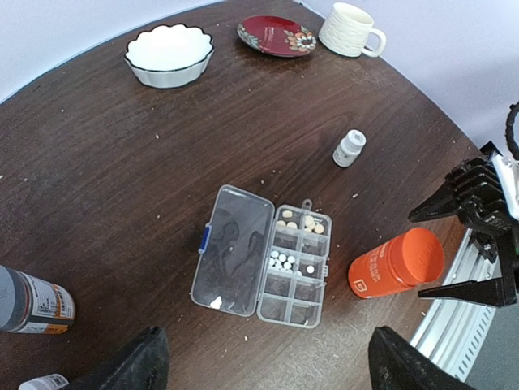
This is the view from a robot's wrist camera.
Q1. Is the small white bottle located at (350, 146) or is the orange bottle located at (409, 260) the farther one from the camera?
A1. small white bottle

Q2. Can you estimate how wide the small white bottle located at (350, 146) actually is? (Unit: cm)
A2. 2.9

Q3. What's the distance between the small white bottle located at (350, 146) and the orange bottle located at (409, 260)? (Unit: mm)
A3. 174

